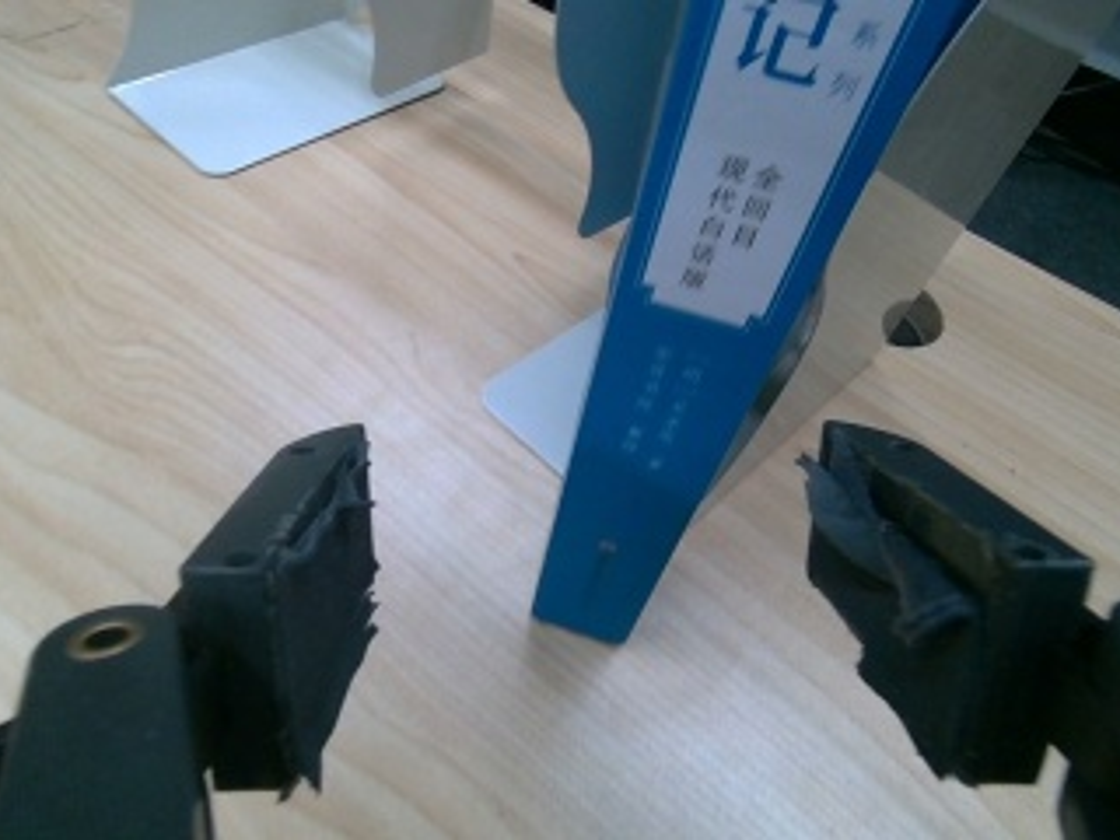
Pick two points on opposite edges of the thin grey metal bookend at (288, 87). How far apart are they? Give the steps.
True size ≈ 15.3 cm
Edge pixels: (110, 87), (442, 87)
Apparent size = 442 - 110 = 332 px
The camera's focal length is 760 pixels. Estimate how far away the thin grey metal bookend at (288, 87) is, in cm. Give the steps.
Depth = focal length * true size / apparent size = 760 * 15.3 / 332 = 35.0 cm
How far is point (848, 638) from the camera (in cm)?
22.3
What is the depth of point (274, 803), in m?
0.18
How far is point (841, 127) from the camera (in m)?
0.10
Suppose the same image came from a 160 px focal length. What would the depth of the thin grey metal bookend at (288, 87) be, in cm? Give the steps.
Depth = focal length * true size / apparent size = 160 * 15.3 / 332 = 7.4 cm
